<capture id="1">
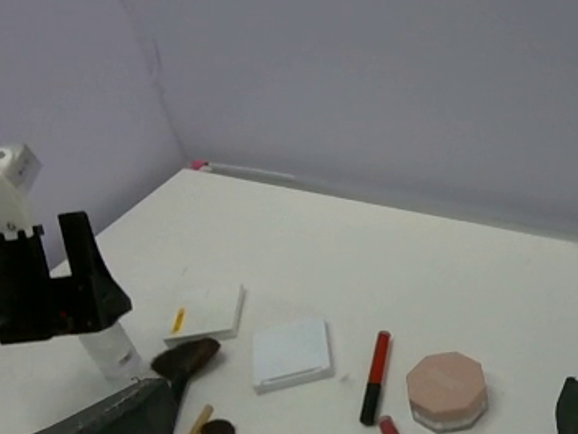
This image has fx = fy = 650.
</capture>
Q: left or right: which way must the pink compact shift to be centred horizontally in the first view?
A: left
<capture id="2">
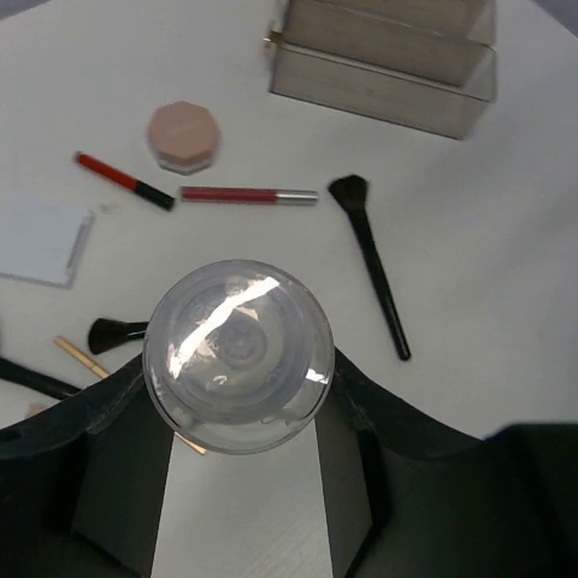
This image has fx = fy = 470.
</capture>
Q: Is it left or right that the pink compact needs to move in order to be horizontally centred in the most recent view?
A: right
